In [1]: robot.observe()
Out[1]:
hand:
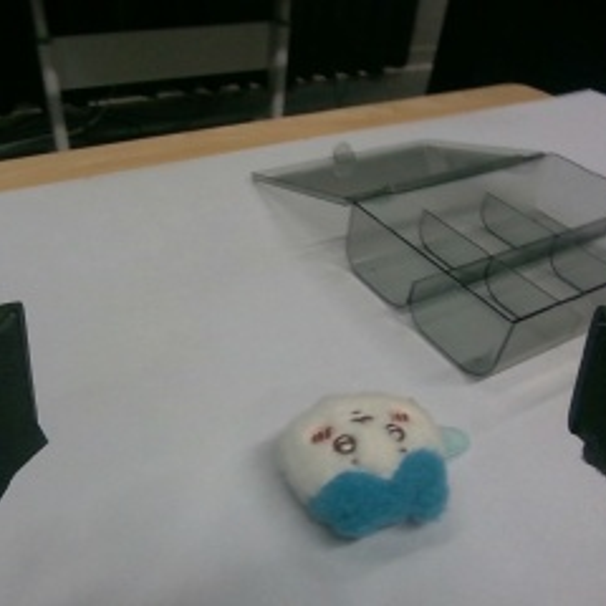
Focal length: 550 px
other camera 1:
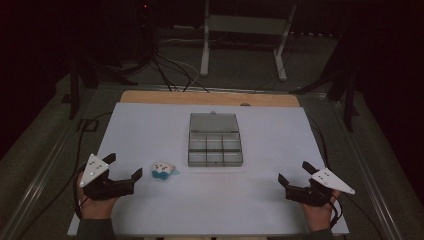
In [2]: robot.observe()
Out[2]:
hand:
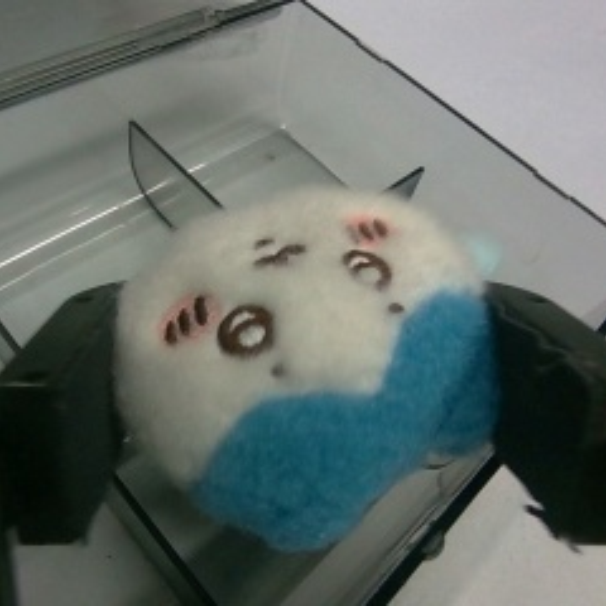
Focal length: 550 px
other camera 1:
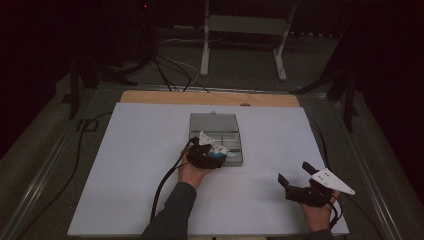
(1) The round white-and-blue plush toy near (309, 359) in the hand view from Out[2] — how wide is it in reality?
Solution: 0.055 m
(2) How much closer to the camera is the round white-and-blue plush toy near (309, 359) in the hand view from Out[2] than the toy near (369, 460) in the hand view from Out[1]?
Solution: 0.136 m
